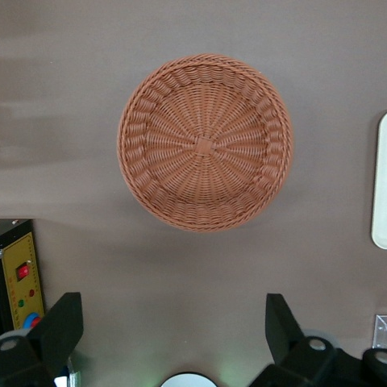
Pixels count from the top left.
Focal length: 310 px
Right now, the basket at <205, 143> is 42.6 centimetres from the gripper tips.
